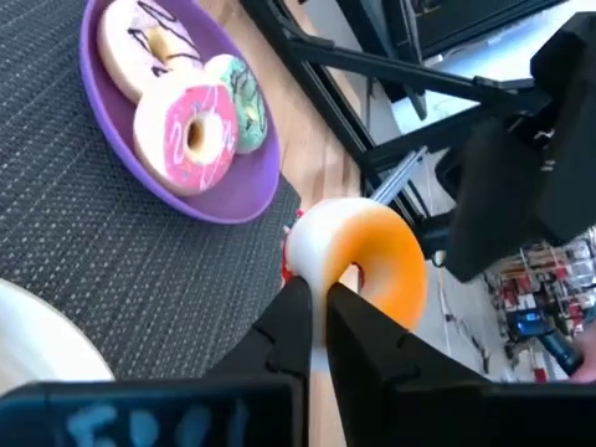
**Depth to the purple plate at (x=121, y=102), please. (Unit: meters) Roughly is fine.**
0.27m

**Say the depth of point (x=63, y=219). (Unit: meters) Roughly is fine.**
0.23m

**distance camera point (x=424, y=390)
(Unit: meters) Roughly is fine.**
0.05m

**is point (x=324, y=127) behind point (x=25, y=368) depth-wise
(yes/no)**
Yes

